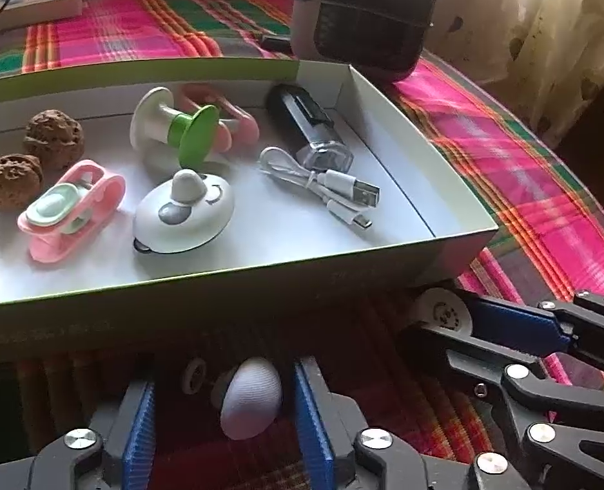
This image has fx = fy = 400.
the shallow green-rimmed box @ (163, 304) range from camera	4.2 in.
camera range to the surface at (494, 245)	8.6 in.
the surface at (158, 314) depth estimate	4.3 in.
